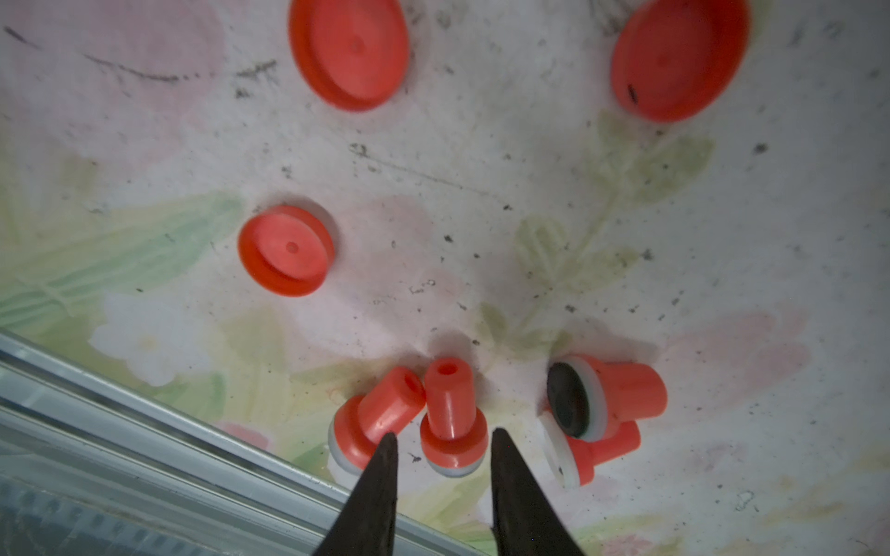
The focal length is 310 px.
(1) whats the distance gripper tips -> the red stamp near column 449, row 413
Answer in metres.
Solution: around 0.014 metres
